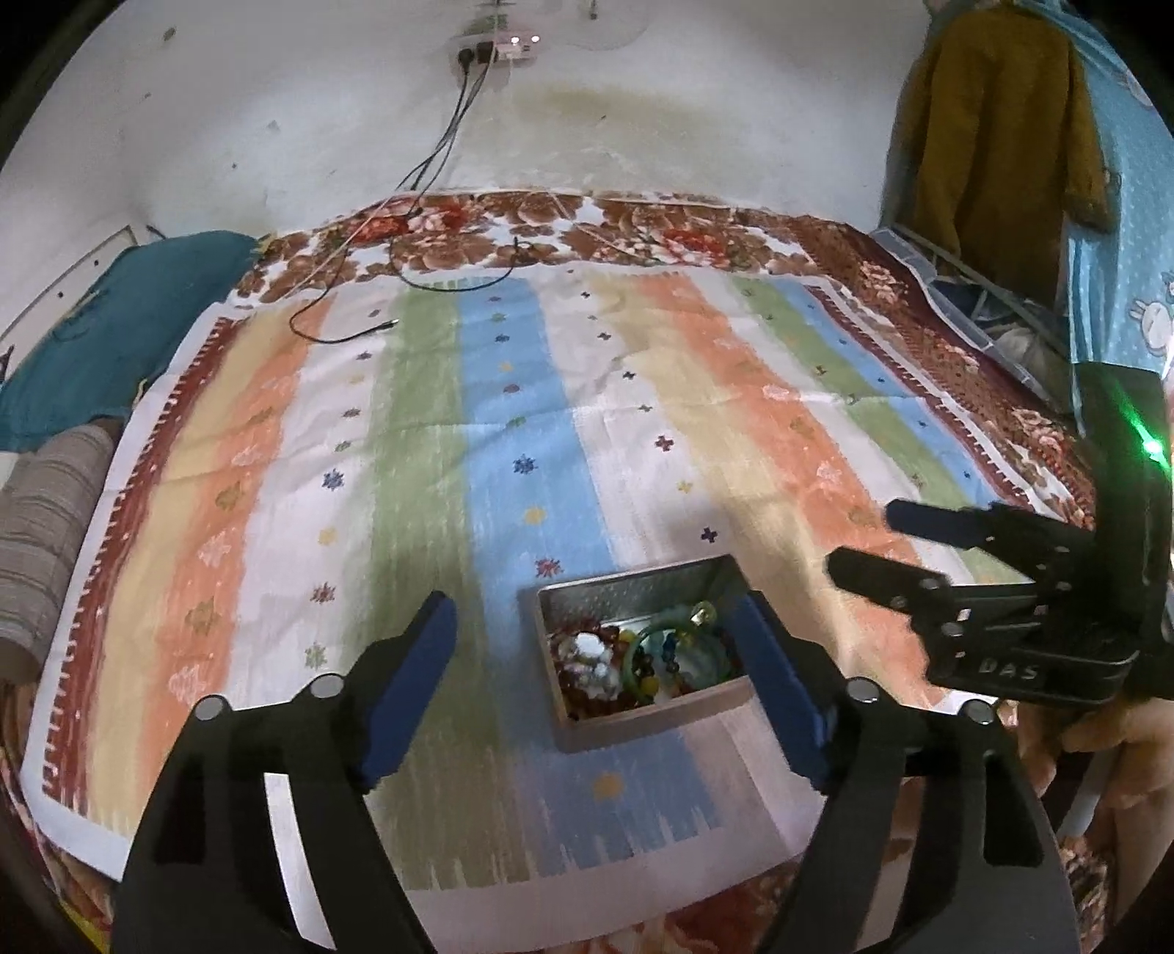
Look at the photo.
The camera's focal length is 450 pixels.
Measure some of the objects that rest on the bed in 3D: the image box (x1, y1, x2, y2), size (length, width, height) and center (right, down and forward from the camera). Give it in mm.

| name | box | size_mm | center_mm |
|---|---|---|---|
| rectangular metal tray | [533, 555, 754, 752] | [146, 108, 56] | [44, 116, 277] |

